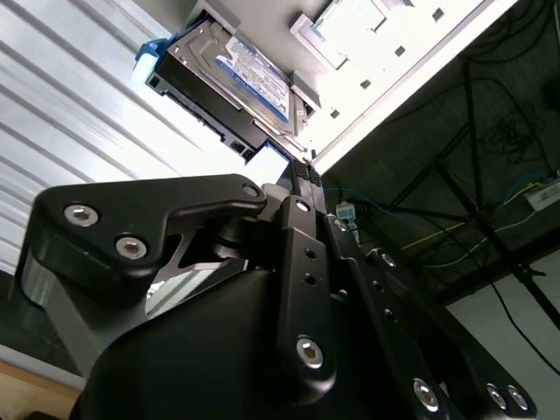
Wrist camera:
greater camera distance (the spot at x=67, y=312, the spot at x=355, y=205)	spot at x=355, y=205
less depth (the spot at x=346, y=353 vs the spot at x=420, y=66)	spot at x=346, y=353
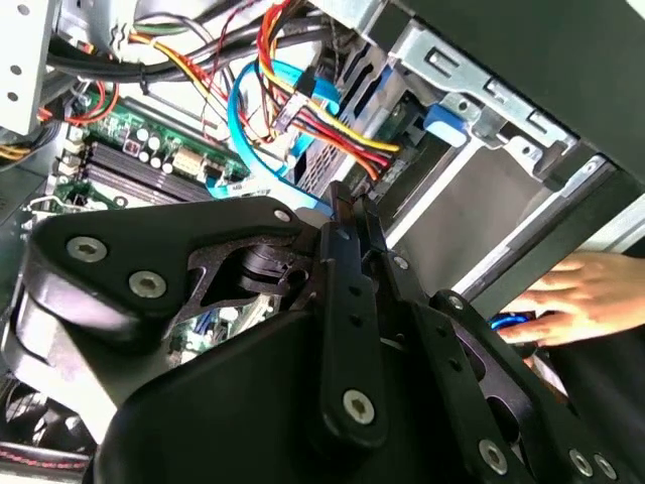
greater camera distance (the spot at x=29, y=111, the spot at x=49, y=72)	spot at x=49, y=72
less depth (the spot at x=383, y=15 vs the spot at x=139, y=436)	spot at x=139, y=436
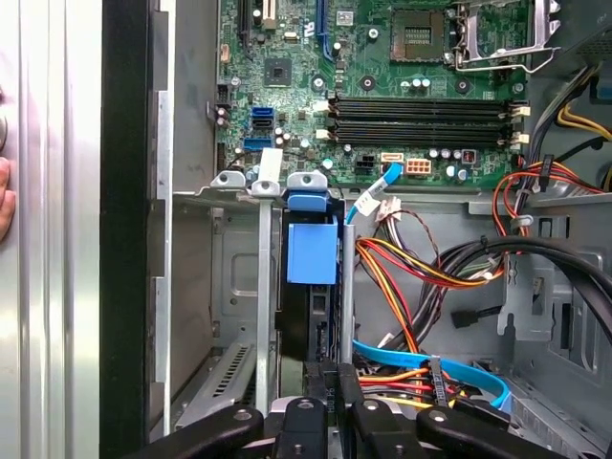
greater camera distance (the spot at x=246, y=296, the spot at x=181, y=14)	spot at x=246, y=296
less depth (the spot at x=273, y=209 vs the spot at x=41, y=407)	spot at x=273, y=209
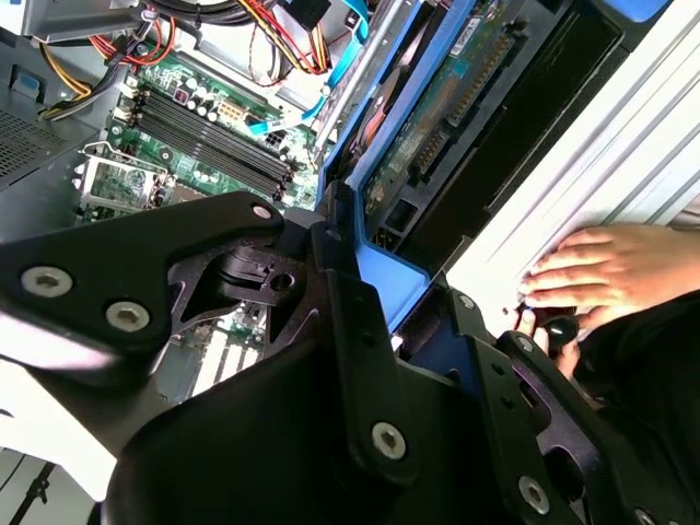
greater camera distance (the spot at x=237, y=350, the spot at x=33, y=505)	spot at x=33, y=505
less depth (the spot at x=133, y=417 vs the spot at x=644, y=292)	spot at x=133, y=417
